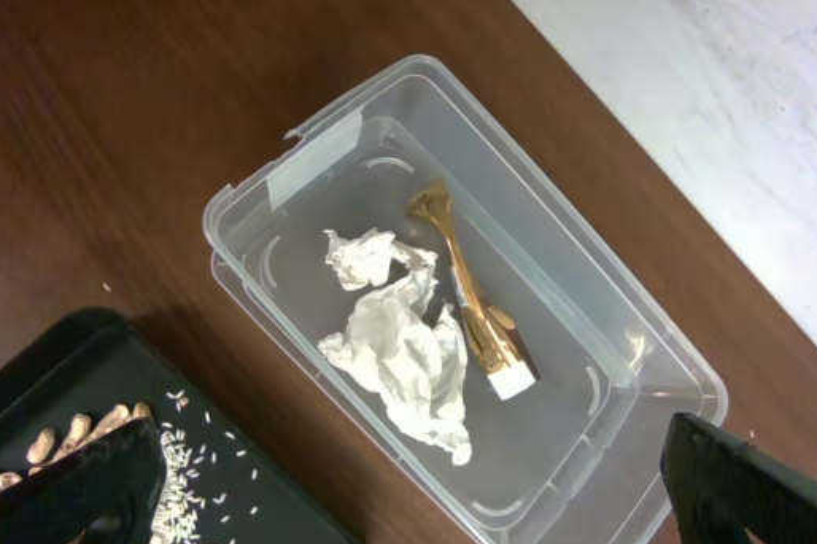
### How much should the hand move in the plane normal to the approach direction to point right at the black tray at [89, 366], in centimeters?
left: 21.5 / down: 13.6

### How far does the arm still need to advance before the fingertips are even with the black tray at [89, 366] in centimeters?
19.9

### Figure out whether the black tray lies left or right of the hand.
left

